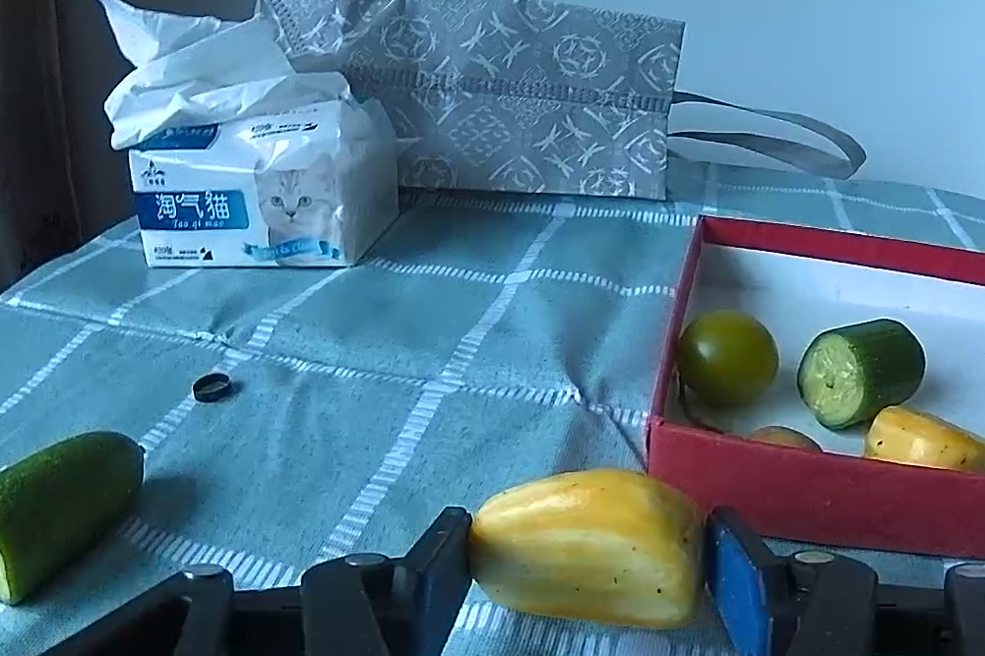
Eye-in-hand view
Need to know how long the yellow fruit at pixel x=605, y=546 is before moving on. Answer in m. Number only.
0.045
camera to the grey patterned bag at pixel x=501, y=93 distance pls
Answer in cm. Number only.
45.3
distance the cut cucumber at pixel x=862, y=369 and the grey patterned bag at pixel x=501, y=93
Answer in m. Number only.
0.312
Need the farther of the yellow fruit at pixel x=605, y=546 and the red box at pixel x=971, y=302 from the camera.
red box
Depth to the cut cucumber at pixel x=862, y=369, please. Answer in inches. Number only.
9.4
